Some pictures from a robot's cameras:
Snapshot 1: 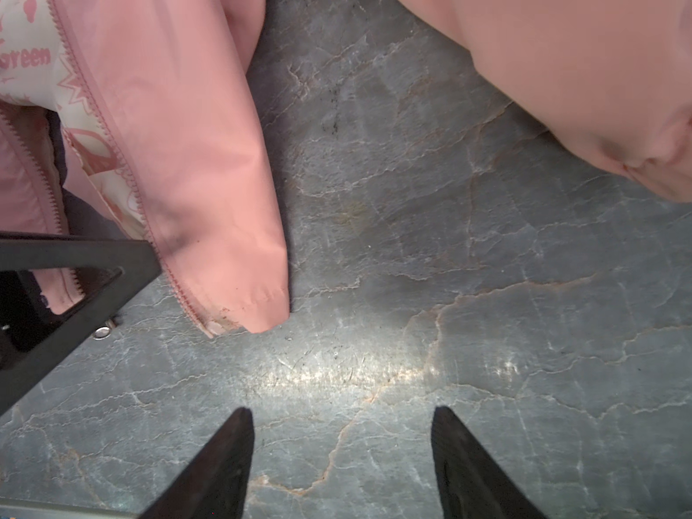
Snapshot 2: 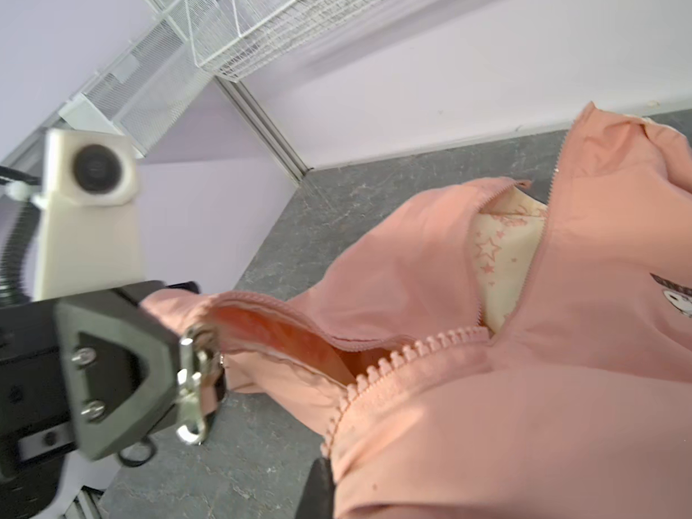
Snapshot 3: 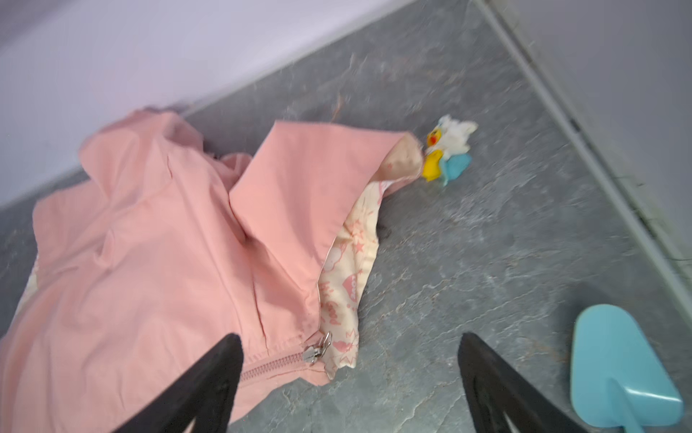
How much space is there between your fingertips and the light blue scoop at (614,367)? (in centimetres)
24.7
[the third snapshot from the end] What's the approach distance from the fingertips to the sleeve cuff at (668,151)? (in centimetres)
4.4
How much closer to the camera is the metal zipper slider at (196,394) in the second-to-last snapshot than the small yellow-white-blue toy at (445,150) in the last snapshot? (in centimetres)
12.9
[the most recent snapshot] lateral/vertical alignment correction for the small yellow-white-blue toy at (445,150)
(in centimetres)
10.2 to the right / 2.5 up
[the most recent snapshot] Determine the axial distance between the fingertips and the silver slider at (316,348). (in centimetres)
7.6
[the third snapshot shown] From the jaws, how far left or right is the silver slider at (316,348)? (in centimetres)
2.7 to the left
